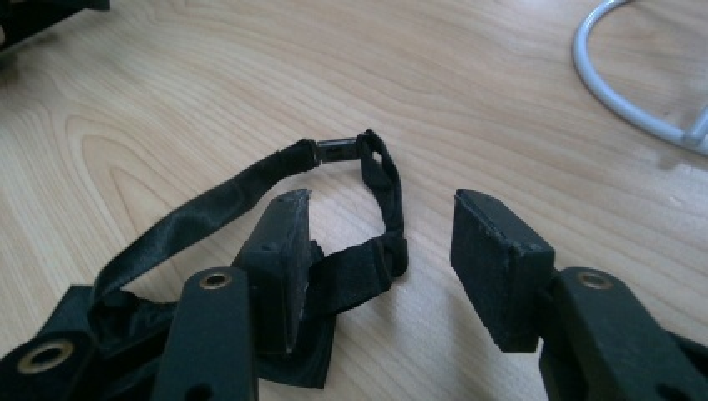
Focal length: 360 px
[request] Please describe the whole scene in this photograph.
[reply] A black fabric item with a looped band and a small dark clasp lies on a light wood-grain surface. Two black gripper jaws extend into the view from the bottom, partly covering the fabric. A pale, curved, tube-like object is partly visible at the upper right, and part of a dark object appears at the upper left.
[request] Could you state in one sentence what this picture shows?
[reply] The picture shows the open black jaws of a gripper above a wood-grain surface on which a looped black fabric item is lying.
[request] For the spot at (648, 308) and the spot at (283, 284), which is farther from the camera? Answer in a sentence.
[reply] The spot at (648, 308), it's more distant.
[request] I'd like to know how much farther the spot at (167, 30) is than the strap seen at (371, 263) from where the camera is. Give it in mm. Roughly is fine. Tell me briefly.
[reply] Looks like 162 mm.
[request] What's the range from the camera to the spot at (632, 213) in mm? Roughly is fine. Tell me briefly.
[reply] Close to 125 mm.
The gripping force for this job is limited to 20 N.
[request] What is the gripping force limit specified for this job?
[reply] The limit is 20 N.
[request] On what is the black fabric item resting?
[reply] The black fabric item is resting on a light wood-grain surface.
